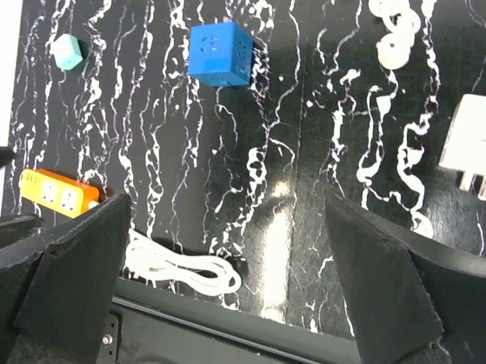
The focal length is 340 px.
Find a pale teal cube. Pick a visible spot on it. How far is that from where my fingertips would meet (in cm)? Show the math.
Where the fingertips would meet: at (226, 203), depth ≈ 14.9 cm
Pale teal cube: at (68, 51), depth ≈ 56.5 cm
Ahead = object depth - fingertip depth = 56.5 - 14.9 = 41.6 cm
Right of the fingertips ≈ -26.9 cm
Down from the fingertips ≈ -19.9 cm
Straight-line distance = √(ahead² + right² + down²) = √(41.6² + (-26.9)² + (-19.9)²) = 53.4 cm
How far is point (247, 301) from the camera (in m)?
0.415
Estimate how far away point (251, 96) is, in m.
0.431
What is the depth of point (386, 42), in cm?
35.9
